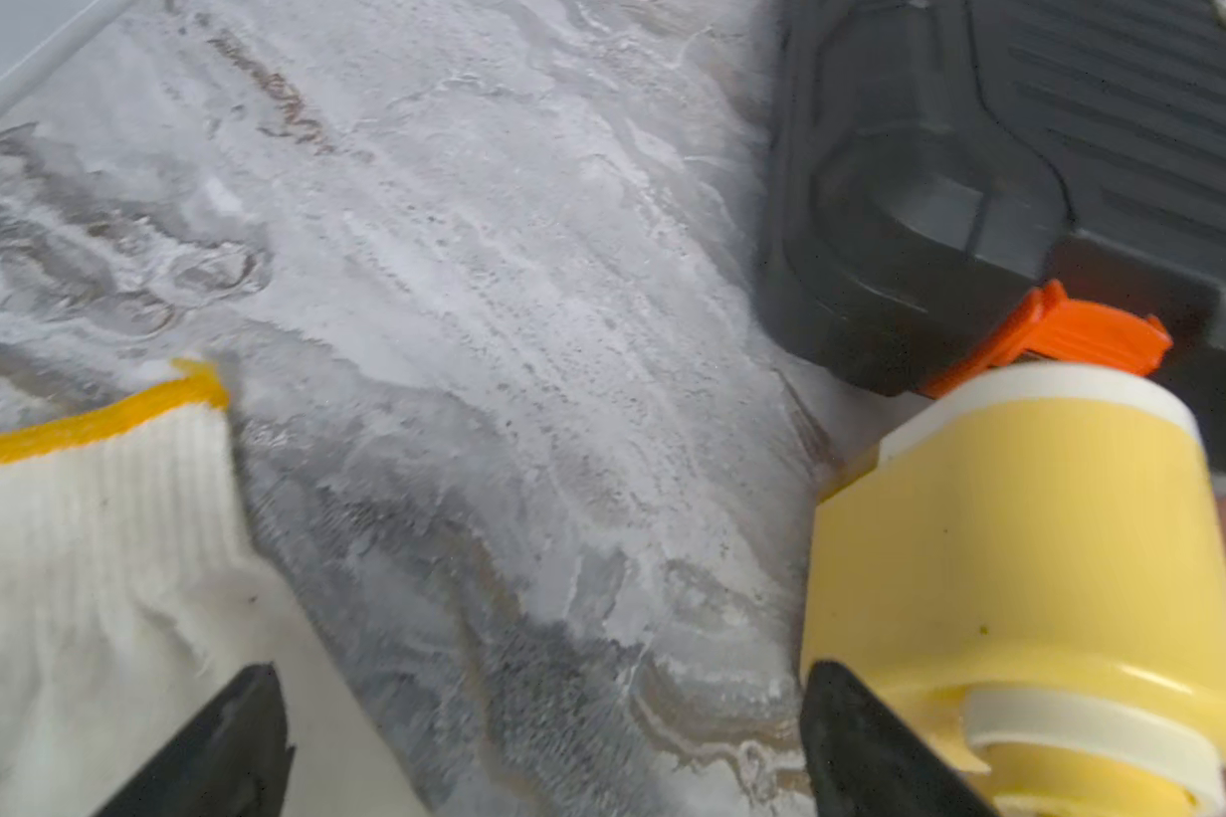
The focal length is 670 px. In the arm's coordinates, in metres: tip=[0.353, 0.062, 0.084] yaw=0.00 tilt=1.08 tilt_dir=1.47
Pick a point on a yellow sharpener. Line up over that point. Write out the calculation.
Yellow sharpener: at (1022, 568)
Where the gripper would land: (488, 748)
Error right in the picture: about 0.086 m
Error up in the picture: about 0.021 m
Picture right, in the arm's axes = (cos(yaw), sin(yaw)) = (cos(0.00), sin(0.00)) = (1.000, 0.000)
Picture up, in the arm's axes = (-sin(yaw), cos(yaw)) = (0.000, 1.000)
Move = error right * picture right + error up * picture up = 0.086 * (1.000, 0.000) + 0.021 * (0.000, 1.000) = (0.086, 0.021) m
Goal = tip + move = (0.353, 0.062) + (0.086, 0.021) = (0.439, 0.083) m
Length of the move = sqrt(0.086^2 + 0.021^2) = 0.089 m
Lined up to begin with (within 0.02 m)? 0.089 >= 0.02, so no
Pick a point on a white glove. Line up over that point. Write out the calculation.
White glove: at (53, 587)
Where the gripper would land: (488, 748)
Error right in the picture: about -0.097 m
Error up in the picture: about 0.026 m
Picture right, in the arm's axes = (cos(yaw), sin(yaw)) = (cos(0.00), sin(0.00)) = (1.000, 0.000)
Picture up, in the arm's axes = (-sin(yaw), cos(yaw)) = (0.000, 1.000)
Move = error right * picture right + error up * picture up = -0.097 * (1.000, 0.000) + 0.026 * (0.000, 1.000) = (-0.097, 0.026) m
Goal = tip + move = (0.353, 0.062) + (-0.097, 0.026) = (0.256, 0.088) m
Length of the move = sqrt((-0.097)^2 + 0.026^2) = 0.100 m
Lined up to begin with (within 0.02 m)? 0.100 >= 0.02, so no
